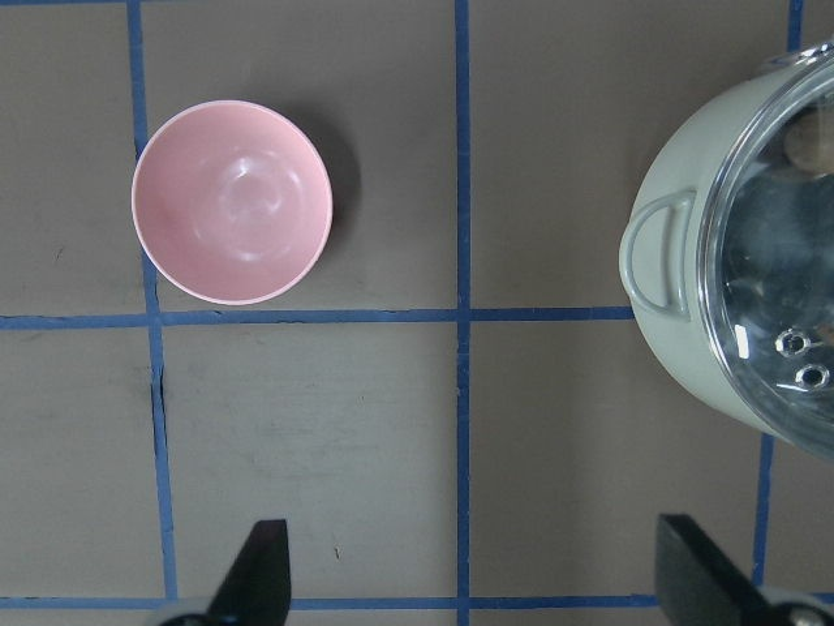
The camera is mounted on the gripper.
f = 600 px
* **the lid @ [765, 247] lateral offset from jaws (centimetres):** right 23
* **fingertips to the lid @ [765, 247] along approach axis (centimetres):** 26
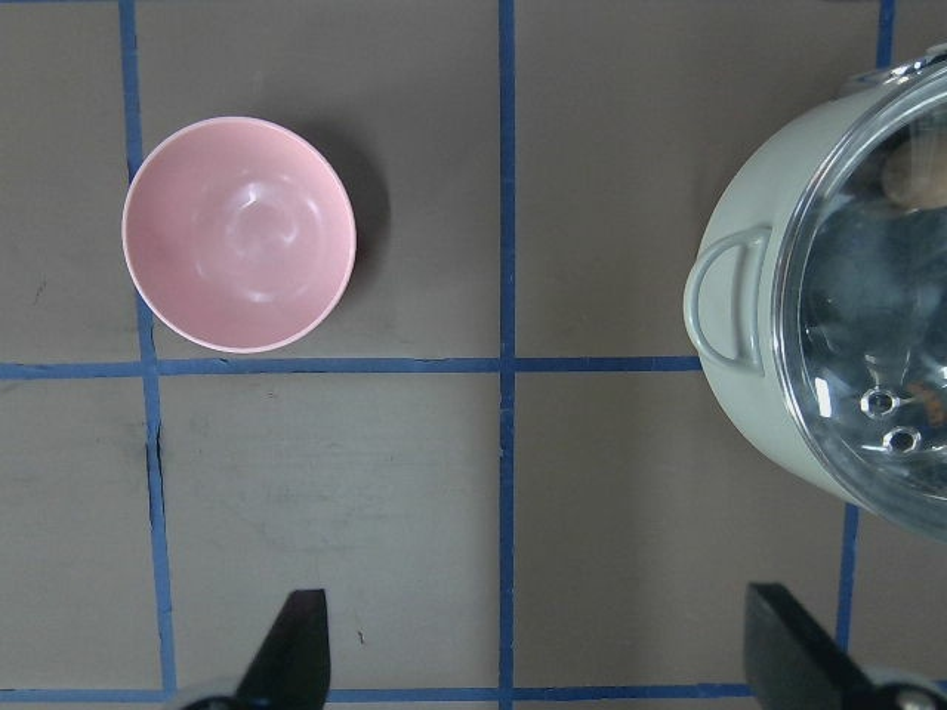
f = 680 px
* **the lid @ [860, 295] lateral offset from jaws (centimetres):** right 22
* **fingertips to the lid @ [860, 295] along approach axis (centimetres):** 26
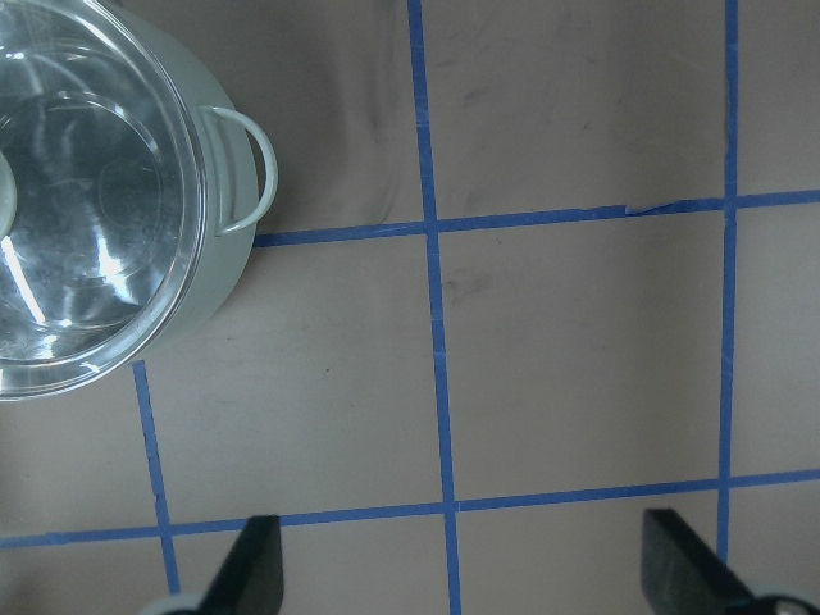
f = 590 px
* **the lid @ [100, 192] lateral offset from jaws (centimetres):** left 23
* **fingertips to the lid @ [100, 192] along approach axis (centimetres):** 26
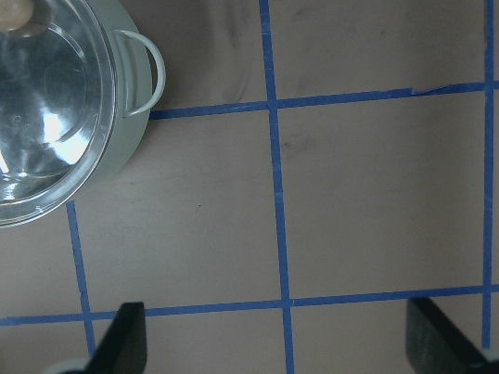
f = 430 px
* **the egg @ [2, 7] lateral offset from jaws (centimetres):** left 23
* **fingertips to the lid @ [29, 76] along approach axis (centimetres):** 28
